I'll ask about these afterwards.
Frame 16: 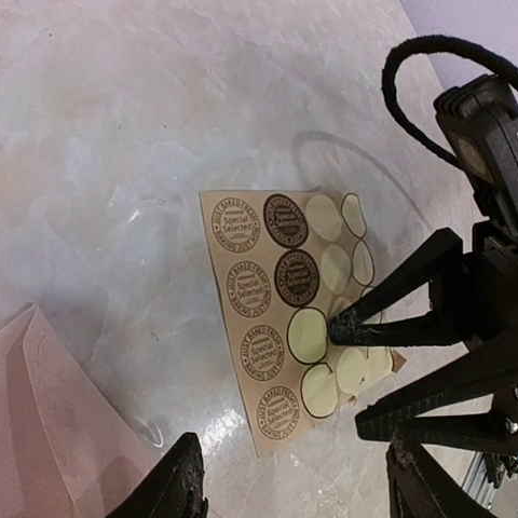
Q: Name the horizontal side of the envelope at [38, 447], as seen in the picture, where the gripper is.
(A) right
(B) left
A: A
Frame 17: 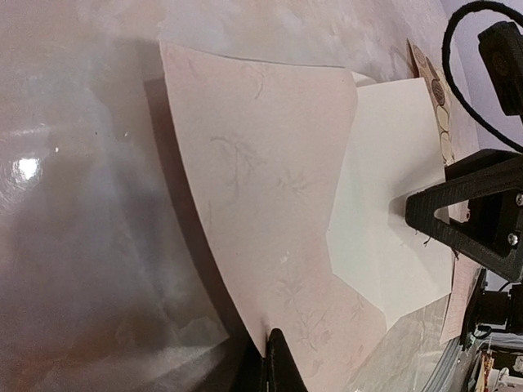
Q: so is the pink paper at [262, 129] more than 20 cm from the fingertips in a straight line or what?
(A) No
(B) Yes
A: A
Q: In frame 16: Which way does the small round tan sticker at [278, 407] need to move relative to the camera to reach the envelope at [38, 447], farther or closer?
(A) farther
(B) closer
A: B
